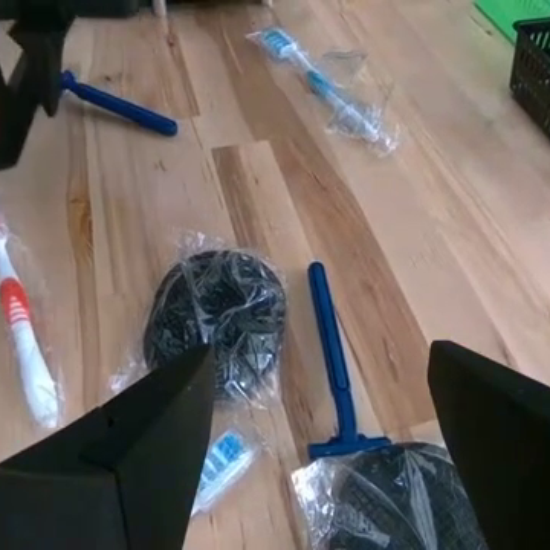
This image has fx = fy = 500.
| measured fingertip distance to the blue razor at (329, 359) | 5.9 in |
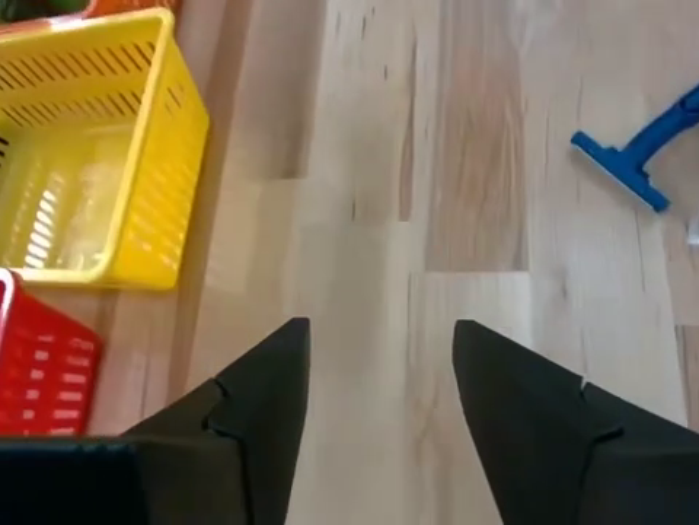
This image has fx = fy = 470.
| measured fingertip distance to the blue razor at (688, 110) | 5.5 in |
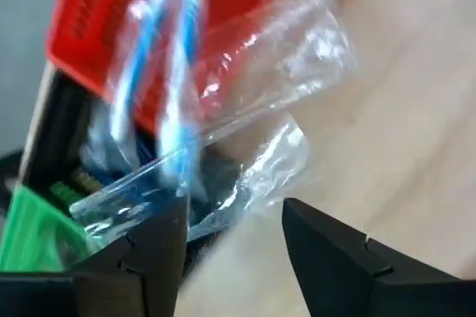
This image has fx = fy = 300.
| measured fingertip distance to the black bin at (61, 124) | 7.3 in |
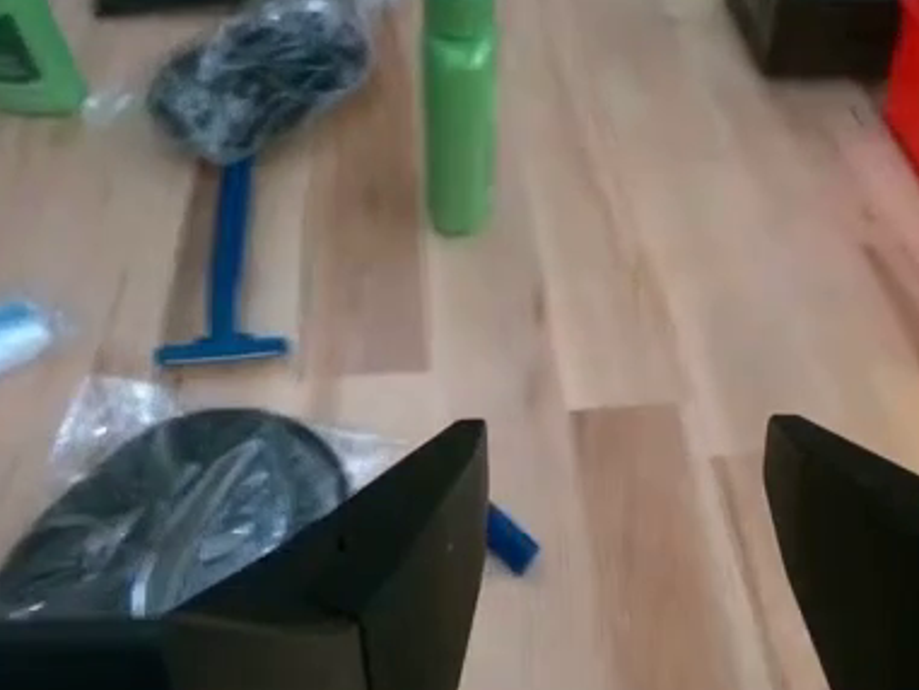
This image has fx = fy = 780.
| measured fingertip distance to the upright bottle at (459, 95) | 6.9 in |
